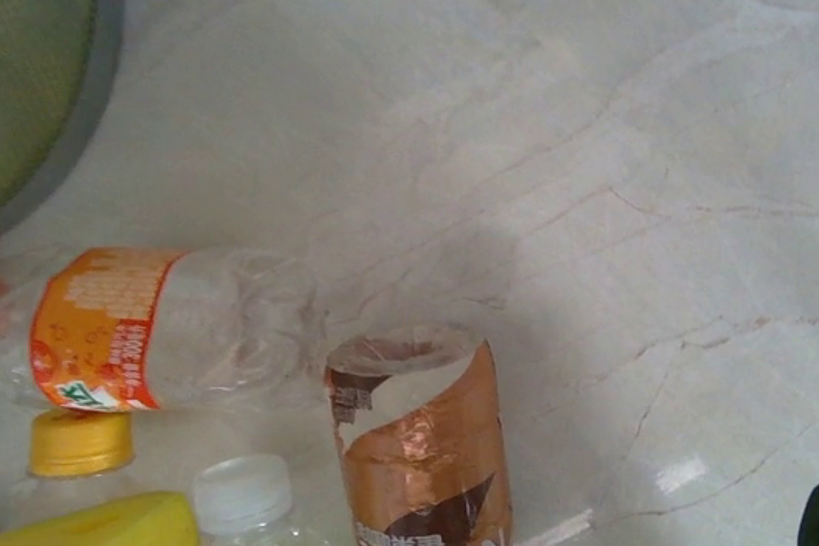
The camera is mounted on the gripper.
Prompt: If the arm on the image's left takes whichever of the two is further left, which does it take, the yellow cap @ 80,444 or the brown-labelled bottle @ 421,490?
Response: the yellow cap

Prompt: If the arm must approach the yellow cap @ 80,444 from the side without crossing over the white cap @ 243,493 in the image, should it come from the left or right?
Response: left

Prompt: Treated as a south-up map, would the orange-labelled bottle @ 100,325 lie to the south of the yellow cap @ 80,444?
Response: yes

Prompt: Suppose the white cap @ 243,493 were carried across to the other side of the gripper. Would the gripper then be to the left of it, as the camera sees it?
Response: yes

